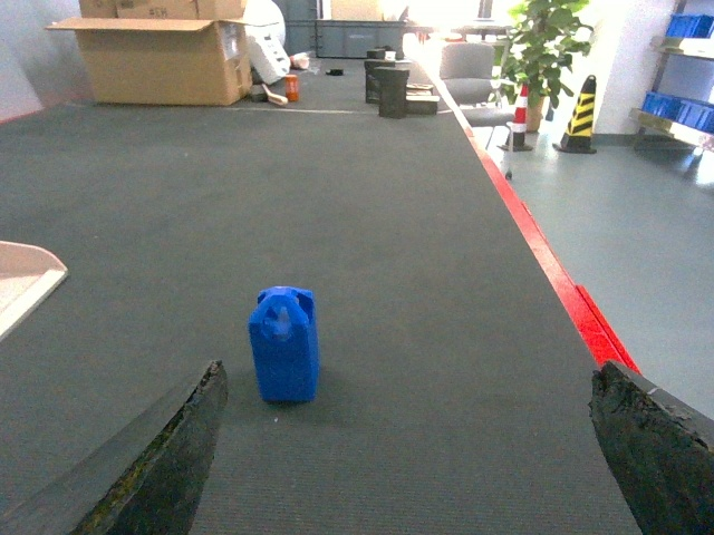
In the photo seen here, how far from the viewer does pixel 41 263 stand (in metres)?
0.53

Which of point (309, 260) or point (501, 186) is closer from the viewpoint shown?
point (309, 260)

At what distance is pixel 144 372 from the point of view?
39.7cm

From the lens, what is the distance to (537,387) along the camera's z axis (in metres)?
0.39

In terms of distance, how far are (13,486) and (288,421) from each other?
0.19 m

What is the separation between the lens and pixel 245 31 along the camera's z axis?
158.9 centimetres

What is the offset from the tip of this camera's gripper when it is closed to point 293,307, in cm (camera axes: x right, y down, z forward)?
(-6.2, -0.1, 23.2)

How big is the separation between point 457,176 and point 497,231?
9.89 inches

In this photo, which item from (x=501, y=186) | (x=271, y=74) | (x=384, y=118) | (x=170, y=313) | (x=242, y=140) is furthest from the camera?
(x=271, y=74)

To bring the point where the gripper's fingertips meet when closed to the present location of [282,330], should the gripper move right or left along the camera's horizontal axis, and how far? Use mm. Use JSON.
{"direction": "left", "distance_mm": 71}

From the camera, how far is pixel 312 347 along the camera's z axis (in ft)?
1.18

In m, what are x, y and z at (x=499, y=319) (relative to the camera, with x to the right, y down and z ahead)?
(0.143, 0.044, 0.474)

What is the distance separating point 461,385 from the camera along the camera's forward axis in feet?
1.27

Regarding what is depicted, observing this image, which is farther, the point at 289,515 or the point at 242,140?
the point at 242,140

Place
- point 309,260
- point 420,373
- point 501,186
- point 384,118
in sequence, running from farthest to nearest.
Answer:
point 384,118, point 501,186, point 309,260, point 420,373

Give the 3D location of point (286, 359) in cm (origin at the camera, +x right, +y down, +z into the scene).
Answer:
(-6.1, 6.3, 34.5)

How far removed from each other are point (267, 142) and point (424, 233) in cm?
60.1

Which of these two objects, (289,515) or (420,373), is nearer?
(289,515)

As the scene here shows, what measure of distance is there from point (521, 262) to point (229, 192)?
522 mm

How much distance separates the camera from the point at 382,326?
0.46 meters

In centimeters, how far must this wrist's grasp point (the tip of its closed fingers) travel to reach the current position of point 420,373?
30.8

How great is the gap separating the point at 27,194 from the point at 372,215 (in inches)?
24.25

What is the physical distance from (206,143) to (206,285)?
26.92 inches

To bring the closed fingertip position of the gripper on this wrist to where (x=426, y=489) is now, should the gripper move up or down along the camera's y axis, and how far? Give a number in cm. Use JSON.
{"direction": "down", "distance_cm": 12.3}

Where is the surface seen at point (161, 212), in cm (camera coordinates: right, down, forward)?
(-33.1, -10.7, 72.0)

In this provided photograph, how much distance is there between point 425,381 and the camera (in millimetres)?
391

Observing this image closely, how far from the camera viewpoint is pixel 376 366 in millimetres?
408
